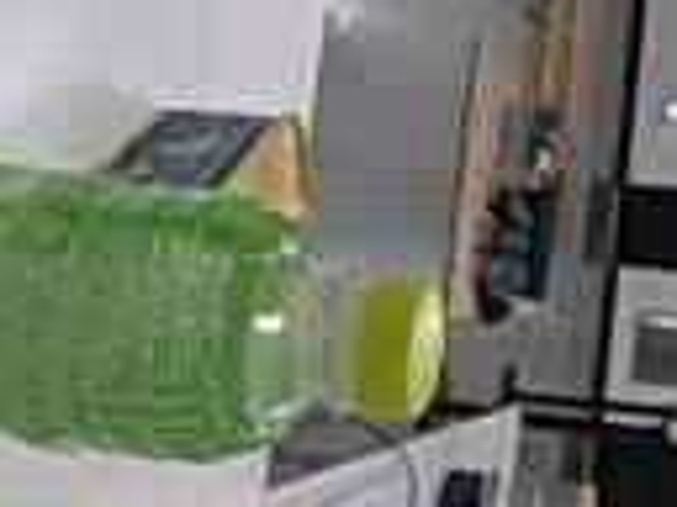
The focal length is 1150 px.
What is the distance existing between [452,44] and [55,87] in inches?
151.58

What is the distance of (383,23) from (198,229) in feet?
10.775

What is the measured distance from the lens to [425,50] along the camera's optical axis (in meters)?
3.909

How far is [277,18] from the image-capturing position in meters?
0.583

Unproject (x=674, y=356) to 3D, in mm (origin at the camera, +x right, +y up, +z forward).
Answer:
(2982, -932, 9907)

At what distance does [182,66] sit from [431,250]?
3810 millimetres

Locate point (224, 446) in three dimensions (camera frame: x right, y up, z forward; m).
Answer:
(-0.023, -0.042, 0.265)

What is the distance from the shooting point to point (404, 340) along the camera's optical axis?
0.255m

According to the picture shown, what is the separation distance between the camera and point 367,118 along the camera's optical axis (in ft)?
11.360

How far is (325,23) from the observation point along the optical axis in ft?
10.083

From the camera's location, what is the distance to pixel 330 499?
3.614 feet

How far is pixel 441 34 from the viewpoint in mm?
4063

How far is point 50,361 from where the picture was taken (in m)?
0.259

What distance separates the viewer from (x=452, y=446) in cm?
151.2

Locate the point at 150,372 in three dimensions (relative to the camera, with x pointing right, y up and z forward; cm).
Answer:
(-3.7, -2.5, 25.4)

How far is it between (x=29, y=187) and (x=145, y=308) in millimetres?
46

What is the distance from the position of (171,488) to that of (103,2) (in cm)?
21.5

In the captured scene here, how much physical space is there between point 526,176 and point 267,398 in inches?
198.02
